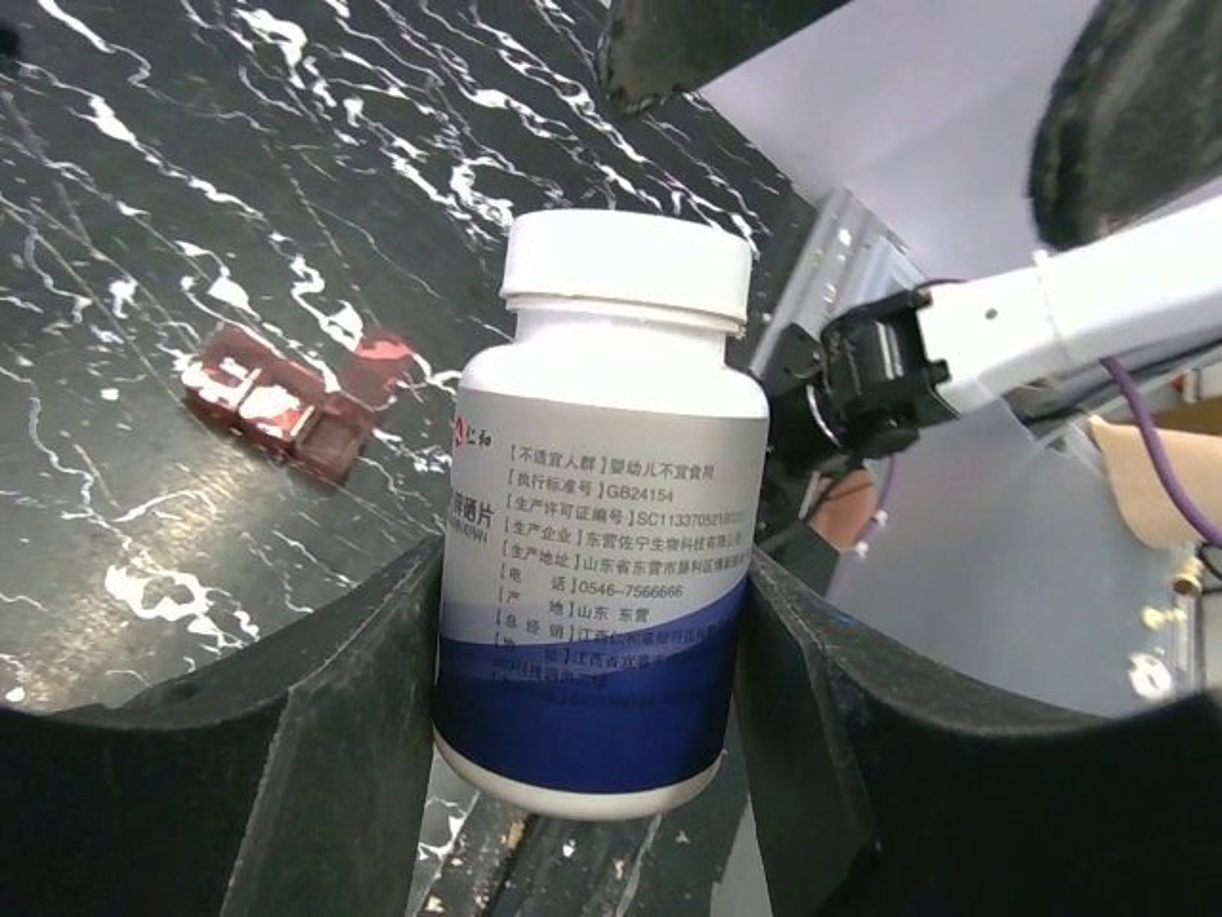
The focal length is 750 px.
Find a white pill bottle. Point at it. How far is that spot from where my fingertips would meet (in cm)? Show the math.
Where the fingertips would meet: pixel (587, 556), depth ≈ 14.9 cm
White pill bottle: pixel (608, 430), depth ≈ 9.8 cm
Ahead = object depth - fingertip depth = 9.8 - 14.9 = -5.1 cm
Right of the fingertips ≈ 0.3 cm
Down from the fingertips ≈ -2.3 cm
Straight-line distance = sqrt(ahead^2 + right^2 + down^2) = sqrt((-5.1)^2 + 0.3^2 + (-2.3)^2) = 5.6 cm
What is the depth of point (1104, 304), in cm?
37.2
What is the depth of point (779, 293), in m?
0.623
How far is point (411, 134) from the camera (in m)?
0.485
